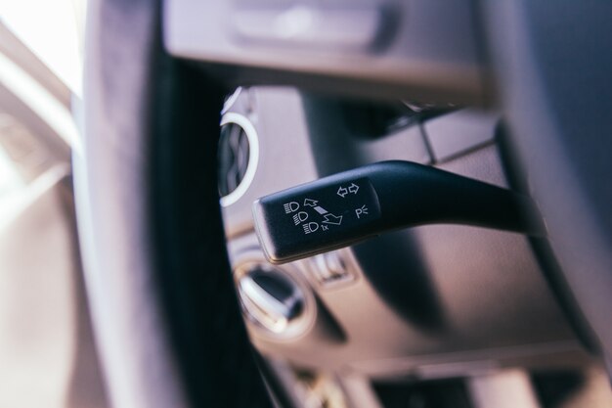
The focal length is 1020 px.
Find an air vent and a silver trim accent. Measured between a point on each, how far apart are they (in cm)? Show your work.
Air vent: at (236, 157), depth ≈ 72.4 cm
Silver trim accent: at (250, 158), depth ≈ 70.6 cm
Gap across the image ≈ 1.2 cm
Depth gap = 72.4 − 70.6 = 1.8 cm
Straight-line distance = √(gap across the image² + depth gap²) = √(1.2² + 1.8²) = 2.2 cm
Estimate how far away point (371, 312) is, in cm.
71.4
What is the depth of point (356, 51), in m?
0.59
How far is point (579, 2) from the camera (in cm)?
52.2
